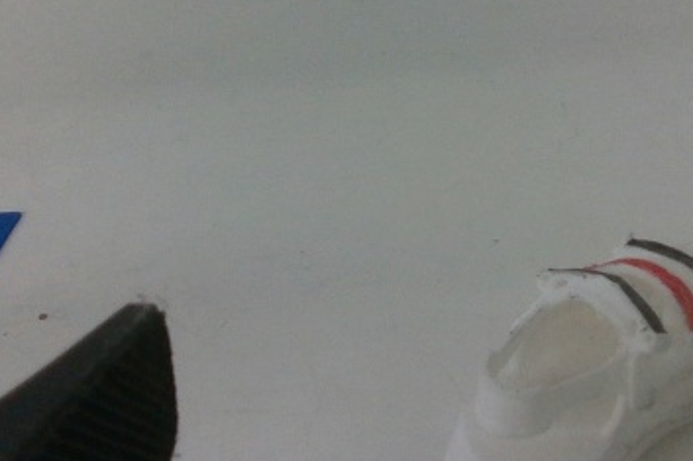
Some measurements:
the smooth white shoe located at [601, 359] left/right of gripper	right
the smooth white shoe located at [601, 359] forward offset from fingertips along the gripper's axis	10.6 cm
